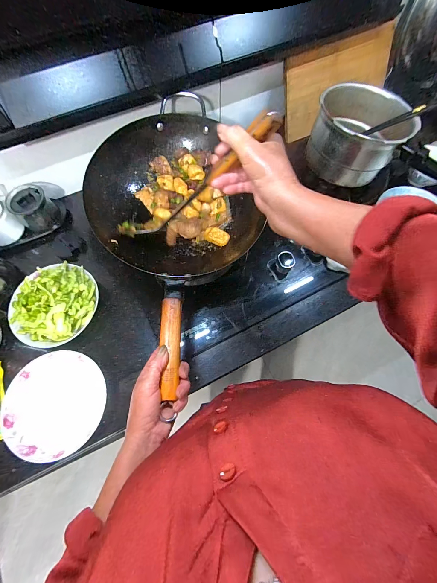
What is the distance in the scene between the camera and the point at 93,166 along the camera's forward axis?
0.470 m

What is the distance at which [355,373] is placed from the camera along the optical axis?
1149 millimetres

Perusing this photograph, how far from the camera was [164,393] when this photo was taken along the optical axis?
0.340 m

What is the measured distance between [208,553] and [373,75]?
3.286 ft

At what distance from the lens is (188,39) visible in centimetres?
46.5

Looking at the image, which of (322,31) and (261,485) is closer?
(261,485)

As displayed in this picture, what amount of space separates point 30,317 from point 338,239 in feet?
1.755

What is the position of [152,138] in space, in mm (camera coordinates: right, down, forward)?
(-134, -311, 520)

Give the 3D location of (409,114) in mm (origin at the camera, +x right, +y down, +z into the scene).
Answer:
(378, -351, 506)

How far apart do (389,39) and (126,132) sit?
70.1cm

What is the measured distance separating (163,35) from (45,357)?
2.039ft

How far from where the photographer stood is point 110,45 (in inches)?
16.93

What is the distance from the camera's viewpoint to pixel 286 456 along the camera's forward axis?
0.176 metres

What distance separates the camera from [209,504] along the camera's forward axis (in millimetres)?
165

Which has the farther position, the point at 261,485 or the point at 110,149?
the point at 110,149

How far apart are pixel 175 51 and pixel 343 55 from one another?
0.448 m

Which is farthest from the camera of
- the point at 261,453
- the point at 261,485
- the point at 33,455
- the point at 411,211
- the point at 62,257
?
the point at 62,257

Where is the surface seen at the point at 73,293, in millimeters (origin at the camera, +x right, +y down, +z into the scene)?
(-283, 4, 497)

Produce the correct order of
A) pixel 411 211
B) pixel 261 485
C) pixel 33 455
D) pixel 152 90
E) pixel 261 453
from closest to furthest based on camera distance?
1. pixel 261 485
2. pixel 261 453
3. pixel 411 211
4. pixel 33 455
5. pixel 152 90

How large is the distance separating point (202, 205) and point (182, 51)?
0.273 meters

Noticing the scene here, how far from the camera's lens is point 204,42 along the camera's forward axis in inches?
18.71

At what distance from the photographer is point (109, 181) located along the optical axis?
1.631 feet

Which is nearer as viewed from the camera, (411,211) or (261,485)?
(261,485)
